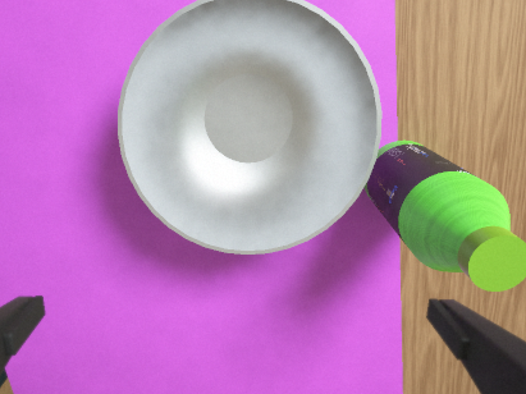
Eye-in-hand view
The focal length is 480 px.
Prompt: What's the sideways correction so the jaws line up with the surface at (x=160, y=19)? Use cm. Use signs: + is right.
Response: -5.6

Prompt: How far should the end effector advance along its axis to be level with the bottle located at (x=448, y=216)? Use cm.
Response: 14.1

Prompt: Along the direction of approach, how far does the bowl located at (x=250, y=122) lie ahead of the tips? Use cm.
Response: 27.6

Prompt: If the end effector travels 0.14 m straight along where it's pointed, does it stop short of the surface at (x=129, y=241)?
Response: Yes

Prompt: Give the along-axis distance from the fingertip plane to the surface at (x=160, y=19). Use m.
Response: 0.280

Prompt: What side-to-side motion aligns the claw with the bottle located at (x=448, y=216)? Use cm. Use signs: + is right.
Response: +11.5

